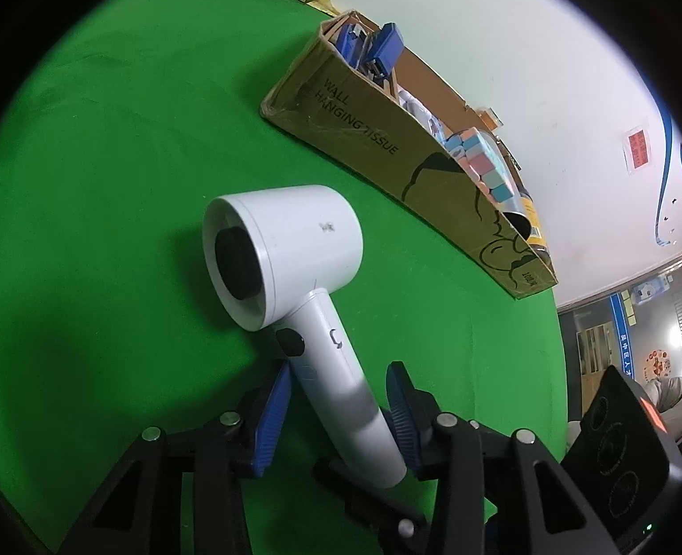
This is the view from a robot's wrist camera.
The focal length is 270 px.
* **distance from camera to the surface at (x=171, y=305) (inches):** 4
* **depth to the surface at (x=309, y=351) (inches):** 4
* **the surface at (x=383, y=208) depth estimate (inches):** 9
* **the surface at (x=394, y=176) depth estimate (inches):** 8
* **greater camera distance (the surface at (x=398, y=136), the surface at (x=166, y=316)):** surface at (x=398, y=136)
* **the surface at (x=516, y=416) range from camera (inches):** 11
